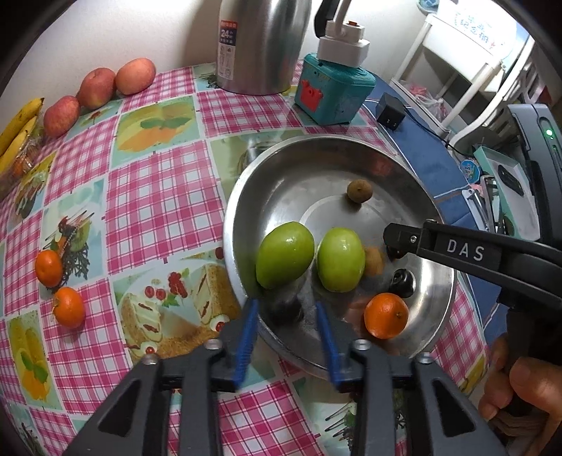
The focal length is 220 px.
Of the two, the point at <366, 330> and the point at <462, 171>, the farther is the point at <462, 171>.
From the viewpoint of this photo, the point at <276, 397> is 13.9 centimeters away.
The distance from the camera to the point at <266, 176> comes out to 17.8 centimeters.
